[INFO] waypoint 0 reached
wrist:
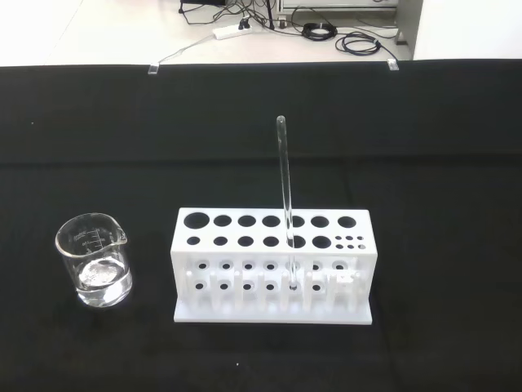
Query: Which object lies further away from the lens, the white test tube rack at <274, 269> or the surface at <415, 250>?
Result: The surface at <415, 250> is deeper.
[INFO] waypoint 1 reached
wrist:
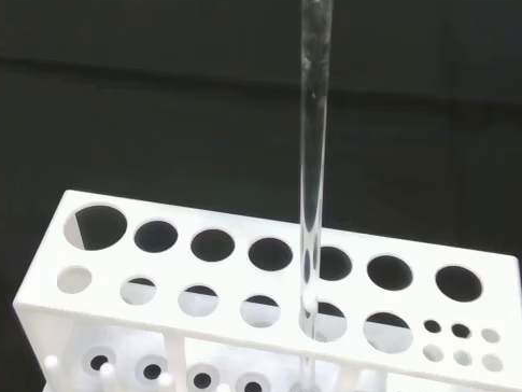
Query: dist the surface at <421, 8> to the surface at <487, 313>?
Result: About 15.6 in apart.
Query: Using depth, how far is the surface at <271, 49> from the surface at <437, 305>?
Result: About 13.0 in apart.
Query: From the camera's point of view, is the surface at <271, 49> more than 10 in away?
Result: yes
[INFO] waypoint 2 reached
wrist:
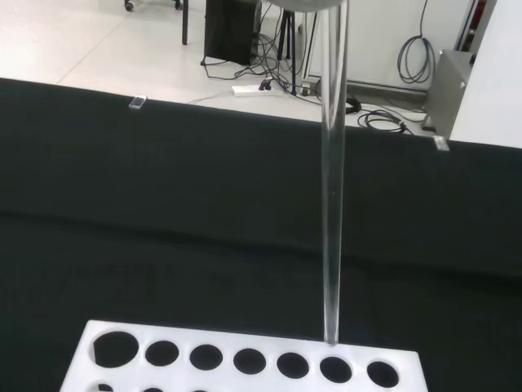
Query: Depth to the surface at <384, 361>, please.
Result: I'd estimate 13.3 in.
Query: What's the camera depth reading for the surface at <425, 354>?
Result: It's about 18.1 in away.
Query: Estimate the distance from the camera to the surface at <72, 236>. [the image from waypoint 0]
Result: Close to 22.6 in.
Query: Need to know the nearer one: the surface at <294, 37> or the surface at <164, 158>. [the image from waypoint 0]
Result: The surface at <164, 158> is in front.
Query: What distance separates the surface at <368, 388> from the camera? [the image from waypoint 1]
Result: Its depth is about 14.2 in.
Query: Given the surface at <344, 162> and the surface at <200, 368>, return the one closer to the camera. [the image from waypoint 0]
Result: The surface at <200, 368> is closer to the camera.
